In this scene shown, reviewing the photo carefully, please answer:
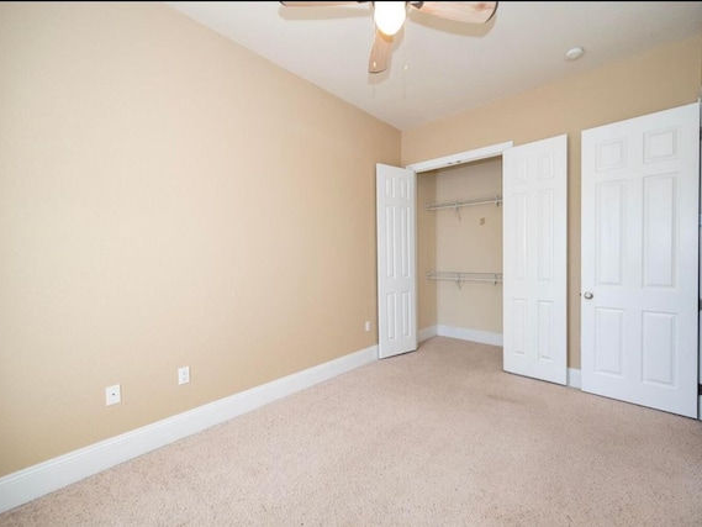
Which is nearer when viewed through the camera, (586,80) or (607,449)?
(607,449)

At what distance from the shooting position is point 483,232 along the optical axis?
398 cm

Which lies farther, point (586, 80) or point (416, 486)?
point (586, 80)

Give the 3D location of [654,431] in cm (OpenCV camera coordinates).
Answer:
(192, 106, 194)

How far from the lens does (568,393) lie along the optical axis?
8.25 feet

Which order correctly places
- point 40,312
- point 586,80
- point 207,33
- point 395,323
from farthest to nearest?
1. point 395,323
2. point 586,80
3. point 40,312
4. point 207,33

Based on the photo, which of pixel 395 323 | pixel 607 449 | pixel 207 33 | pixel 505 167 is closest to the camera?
pixel 207 33

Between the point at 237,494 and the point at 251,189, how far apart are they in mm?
1780

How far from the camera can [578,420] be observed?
2110mm

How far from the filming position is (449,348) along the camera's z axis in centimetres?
382

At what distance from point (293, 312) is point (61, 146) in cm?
174

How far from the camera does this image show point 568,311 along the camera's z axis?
264 centimetres

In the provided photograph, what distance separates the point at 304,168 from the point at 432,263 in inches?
94.9

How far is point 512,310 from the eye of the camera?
293 centimetres

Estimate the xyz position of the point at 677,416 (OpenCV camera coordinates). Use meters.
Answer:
(2.24, 1.05, 2.10)

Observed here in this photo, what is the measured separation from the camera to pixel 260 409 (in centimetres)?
243

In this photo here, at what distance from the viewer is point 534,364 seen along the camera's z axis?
9.24 ft

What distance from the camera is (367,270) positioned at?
3.35 m

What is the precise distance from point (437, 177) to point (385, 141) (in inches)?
45.5

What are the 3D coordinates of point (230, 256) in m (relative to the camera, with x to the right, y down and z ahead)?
(-0.80, -0.05, 2.20)

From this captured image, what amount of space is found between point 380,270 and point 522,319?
1.43m

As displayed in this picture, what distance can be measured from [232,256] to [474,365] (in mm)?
2537

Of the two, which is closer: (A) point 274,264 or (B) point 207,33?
(B) point 207,33
